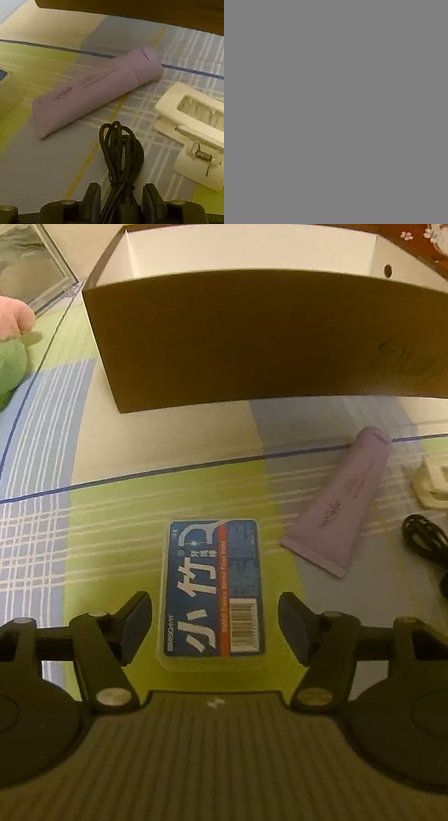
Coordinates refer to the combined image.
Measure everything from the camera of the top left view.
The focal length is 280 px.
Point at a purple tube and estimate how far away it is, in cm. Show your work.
Location: (95, 93)
Edges: (32, 120), (158, 55)
Span in pixels = √((158 − 32)² + (120 − 55)²) = 142 px
Physical span ≈ 11.5 cm
Distance = focal length × physical span ÷ span in pixels = 280 × 11.5 ÷ 142 = 22.7 cm
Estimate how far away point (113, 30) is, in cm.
28.1
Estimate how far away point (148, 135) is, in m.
0.20
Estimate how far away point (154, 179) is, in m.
0.18
